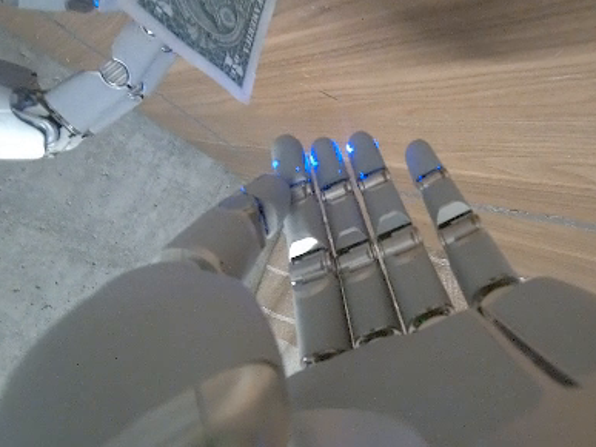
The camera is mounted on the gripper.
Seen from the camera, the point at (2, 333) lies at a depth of 733 millimetres.
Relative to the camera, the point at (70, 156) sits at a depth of 746 millimetres.
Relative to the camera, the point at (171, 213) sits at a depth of 876 millimetres.
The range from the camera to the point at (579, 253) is 346 millimetres.
